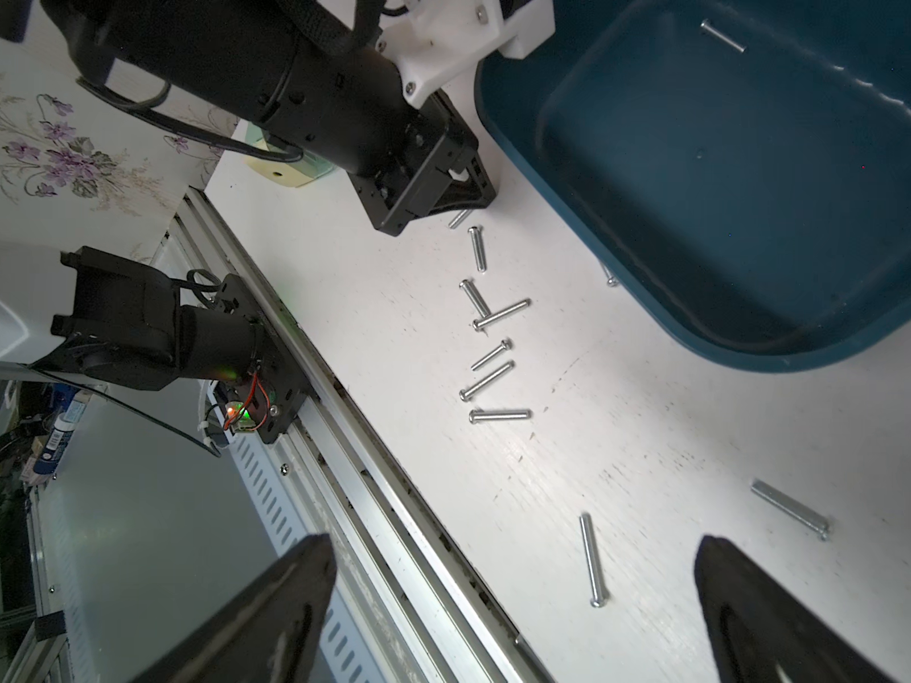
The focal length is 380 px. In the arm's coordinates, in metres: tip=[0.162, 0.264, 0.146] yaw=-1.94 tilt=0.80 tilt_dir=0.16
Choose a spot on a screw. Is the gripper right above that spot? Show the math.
Screw: at (585, 518)
Where the gripper would land: (621, 484)
Gap right in the picture ≈ -0.021 m
Gap up in the picture ≈ -0.019 m
Picture right, in the arm's axes = (cos(yaw), sin(yaw)) = (cos(-1.94), sin(-1.94)) = (-0.361, -0.933)
Picture up, in the arm's axes = (-sin(yaw), cos(yaw)) = (0.933, -0.361)
Move = gap right × picture right + gap up × picture up = -0.021 × (-0.361, -0.933) + (-0.019) × (0.933, -0.361) = (-0.010, 0.026) m
Goal = tip + move = (0.162, 0.264) + (-0.010, 0.026) = (0.152, 0.290) m
Length of the move = √((-0.010)² + 0.026²) = 0.028 m
Lined up (within 0.02 m)? 0.028 ≥ 0.02, so no
